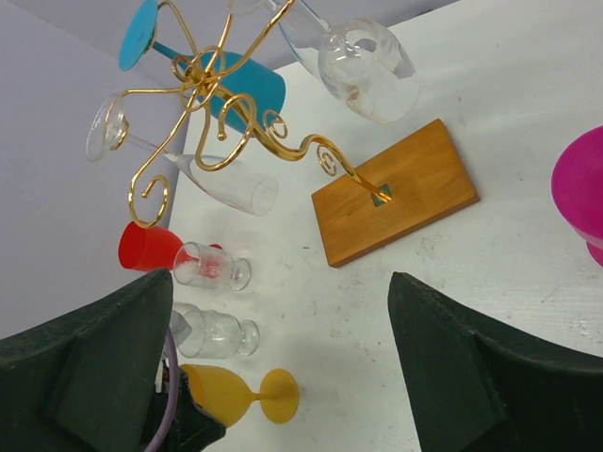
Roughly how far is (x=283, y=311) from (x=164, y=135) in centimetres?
52.1

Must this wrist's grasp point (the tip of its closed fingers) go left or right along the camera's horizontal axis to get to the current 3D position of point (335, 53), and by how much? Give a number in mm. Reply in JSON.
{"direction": "right", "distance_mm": 36}

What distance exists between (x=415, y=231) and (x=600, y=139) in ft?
0.85

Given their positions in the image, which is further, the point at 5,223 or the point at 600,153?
the point at 5,223

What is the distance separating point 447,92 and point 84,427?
0.57 meters

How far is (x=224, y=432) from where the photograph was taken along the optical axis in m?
0.46

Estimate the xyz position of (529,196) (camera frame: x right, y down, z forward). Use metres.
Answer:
(0.250, -0.033, 0.455)

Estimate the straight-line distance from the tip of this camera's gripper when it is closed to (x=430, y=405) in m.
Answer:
0.07

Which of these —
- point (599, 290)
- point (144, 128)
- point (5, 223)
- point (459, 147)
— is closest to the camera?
point (599, 290)

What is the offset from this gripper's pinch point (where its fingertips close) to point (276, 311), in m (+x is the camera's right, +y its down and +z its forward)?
(-0.031, 0.115, 0.490)

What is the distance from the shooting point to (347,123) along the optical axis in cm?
64.4

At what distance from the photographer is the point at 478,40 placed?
541 mm

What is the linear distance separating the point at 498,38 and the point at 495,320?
54.2 cm

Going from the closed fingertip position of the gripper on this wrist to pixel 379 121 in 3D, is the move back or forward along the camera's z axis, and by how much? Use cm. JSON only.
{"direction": "forward", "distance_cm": 23.3}

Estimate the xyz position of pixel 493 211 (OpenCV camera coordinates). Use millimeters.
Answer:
(219, -17, 475)

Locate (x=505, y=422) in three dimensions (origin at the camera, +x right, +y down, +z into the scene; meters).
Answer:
(0.036, 0.034, 0.072)

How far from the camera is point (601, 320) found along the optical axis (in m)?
0.39

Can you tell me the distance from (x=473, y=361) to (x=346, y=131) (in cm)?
58.6

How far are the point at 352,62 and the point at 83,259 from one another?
65.8 centimetres

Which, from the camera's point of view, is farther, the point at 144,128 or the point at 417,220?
the point at 144,128

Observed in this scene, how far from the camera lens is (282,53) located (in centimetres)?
75.5

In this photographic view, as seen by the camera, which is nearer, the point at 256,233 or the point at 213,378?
the point at 213,378

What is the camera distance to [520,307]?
1.422ft

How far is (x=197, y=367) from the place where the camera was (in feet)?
1.59

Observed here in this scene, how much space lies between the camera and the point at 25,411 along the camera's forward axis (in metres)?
0.06

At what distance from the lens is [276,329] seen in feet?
2.07

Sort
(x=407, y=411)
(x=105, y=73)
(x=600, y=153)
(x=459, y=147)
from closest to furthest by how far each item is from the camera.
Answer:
(x=600, y=153)
(x=407, y=411)
(x=459, y=147)
(x=105, y=73)
